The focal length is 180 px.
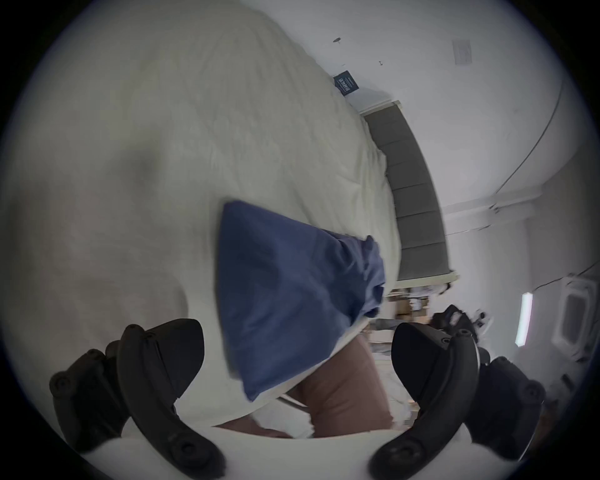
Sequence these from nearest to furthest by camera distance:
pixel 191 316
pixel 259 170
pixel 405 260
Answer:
pixel 191 316 → pixel 259 170 → pixel 405 260

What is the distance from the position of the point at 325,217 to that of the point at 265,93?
22.3cm

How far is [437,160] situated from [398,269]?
1913mm

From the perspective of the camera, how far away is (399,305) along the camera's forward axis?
3.83 m

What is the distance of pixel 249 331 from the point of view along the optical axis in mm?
128

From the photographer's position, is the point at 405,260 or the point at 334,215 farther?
the point at 405,260

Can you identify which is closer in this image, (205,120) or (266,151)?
(205,120)

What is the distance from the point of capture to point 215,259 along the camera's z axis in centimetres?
12.6

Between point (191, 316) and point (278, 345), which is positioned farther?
point (278, 345)

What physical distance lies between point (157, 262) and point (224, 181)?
0.09 meters

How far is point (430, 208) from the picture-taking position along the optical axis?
744 millimetres

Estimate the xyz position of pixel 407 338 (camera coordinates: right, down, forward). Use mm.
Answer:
(51, 47, 66)

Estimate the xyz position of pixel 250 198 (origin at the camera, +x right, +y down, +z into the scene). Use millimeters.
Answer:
(-48, -40, 164)

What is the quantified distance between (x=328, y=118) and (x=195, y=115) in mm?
396

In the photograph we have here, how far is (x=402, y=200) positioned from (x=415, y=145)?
365 millimetres

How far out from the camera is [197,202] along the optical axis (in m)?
0.12

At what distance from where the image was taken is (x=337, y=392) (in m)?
0.27

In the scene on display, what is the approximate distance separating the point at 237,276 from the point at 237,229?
1.47 inches

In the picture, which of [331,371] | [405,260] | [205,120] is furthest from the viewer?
[405,260]

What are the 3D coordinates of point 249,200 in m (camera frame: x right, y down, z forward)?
(-0.049, -0.039, 0.163)

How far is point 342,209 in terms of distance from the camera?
358 mm

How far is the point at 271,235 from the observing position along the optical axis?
15.4 cm

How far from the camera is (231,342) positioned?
12.0 centimetres
